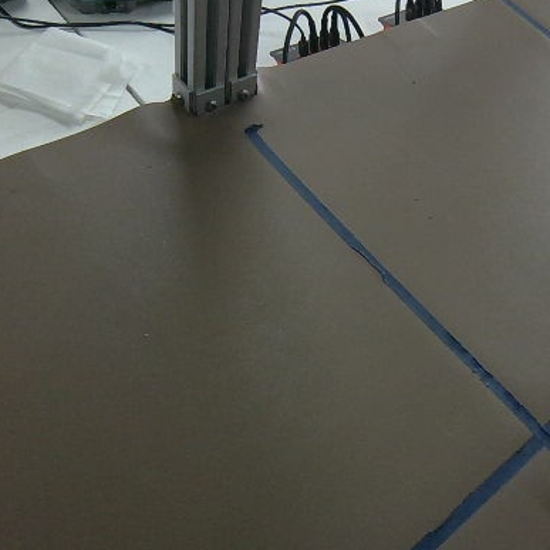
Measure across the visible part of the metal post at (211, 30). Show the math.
True size ≈ 6.6 cm
Edge pixels: (176, 30), (258, 31)
Size in pixels = √((258 − 176)² + (31 − 30)²) = 82 px
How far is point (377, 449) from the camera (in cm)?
42.2
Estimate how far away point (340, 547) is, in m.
0.38
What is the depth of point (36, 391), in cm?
39.6
